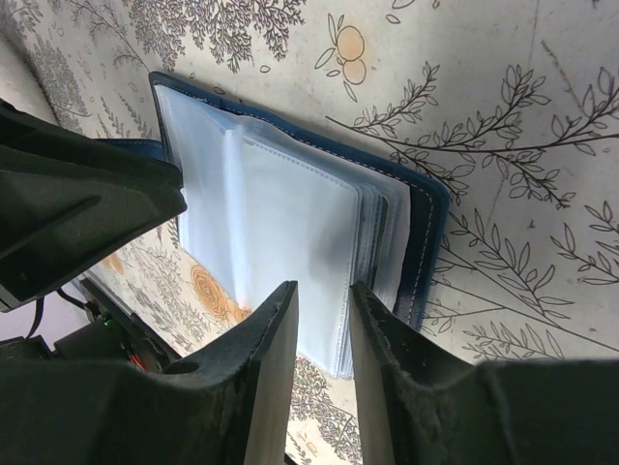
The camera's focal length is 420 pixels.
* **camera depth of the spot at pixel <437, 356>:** 7.8 centimeters
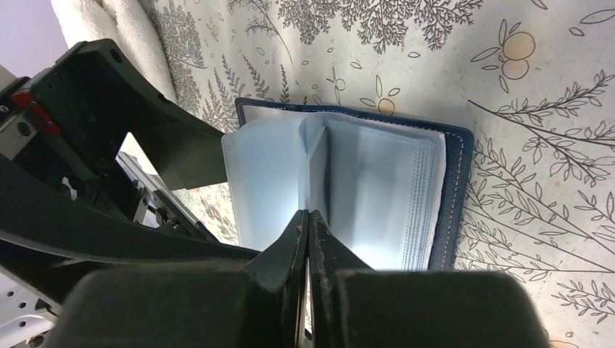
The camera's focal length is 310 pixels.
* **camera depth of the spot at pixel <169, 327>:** 3.0 centimeters
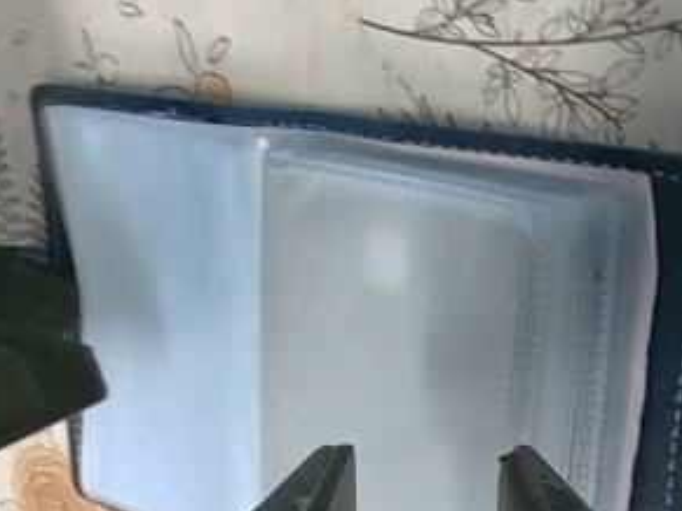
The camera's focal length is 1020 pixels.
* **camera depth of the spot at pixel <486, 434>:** 16.9 centimeters
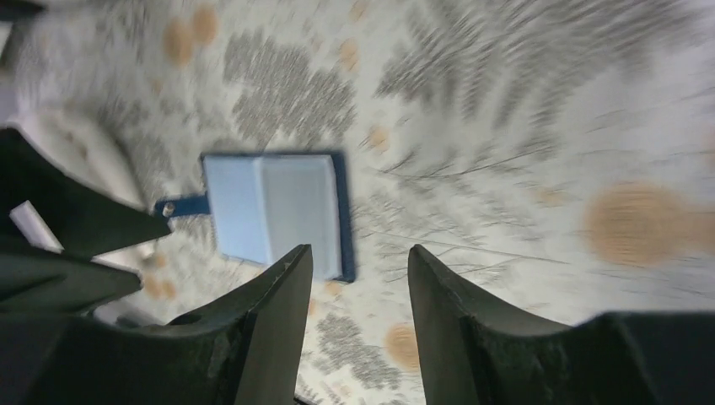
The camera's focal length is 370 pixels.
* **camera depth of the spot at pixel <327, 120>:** 26.2 centimeters
